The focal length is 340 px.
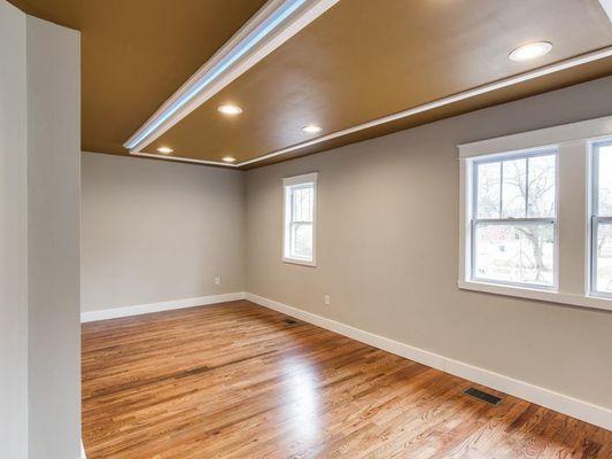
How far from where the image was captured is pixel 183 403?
8.68ft

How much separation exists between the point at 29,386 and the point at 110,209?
3.76 m

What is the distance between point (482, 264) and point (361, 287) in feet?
4.66

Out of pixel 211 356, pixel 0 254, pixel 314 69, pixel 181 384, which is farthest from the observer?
pixel 211 356

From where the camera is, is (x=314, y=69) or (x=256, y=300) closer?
(x=314, y=69)

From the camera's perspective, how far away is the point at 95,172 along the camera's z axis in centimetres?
480

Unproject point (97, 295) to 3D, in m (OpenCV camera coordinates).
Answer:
(-2.98, 0.94, 4.84)

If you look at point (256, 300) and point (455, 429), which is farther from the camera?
point (256, 300)

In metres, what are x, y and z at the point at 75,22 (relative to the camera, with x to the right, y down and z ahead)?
(-1.14, -1.02, 1.68)

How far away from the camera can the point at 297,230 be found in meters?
5.28

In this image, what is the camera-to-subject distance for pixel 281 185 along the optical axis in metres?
5.40

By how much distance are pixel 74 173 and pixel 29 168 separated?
0.59ft

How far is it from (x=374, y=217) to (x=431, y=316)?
3.99 ft

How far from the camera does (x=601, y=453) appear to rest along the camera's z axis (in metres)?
2.11

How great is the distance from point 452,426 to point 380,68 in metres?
2.44

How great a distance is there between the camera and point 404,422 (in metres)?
2.42

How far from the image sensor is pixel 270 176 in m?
5.67

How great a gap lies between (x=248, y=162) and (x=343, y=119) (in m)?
2.51

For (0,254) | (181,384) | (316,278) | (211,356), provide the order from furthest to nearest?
(316,278) > (211,356) > (181,384) > (0,254)

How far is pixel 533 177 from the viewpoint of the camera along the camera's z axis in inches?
110

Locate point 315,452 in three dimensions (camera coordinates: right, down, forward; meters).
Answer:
(0.05, 1.36, 2.10)

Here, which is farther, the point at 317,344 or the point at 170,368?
the point at 317,344

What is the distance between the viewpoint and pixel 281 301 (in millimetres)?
5427
